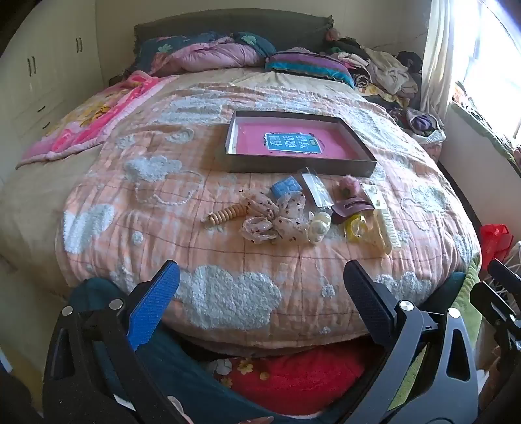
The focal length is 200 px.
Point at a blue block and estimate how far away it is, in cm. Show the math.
Location: (287, 188)
Edge pixels: (271, 192), (298, 182)
Size in the image = sqrt((298 - 271)^2 + (192 - 182)^2) = 29 px
Physical size ≈ 4.7 cm
Depth = focal length * physical size / size in the image = 200 * 4.7 / 29 = 32.4 cm
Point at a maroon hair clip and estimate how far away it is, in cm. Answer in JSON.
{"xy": [350, 207], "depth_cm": 30.0}
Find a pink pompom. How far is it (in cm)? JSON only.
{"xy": [350, 187], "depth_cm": 32.0}
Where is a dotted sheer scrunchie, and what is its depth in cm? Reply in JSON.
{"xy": [277, 218], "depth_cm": 26.8}
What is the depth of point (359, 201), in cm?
31.2
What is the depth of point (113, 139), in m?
0.451
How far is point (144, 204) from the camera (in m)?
0.299
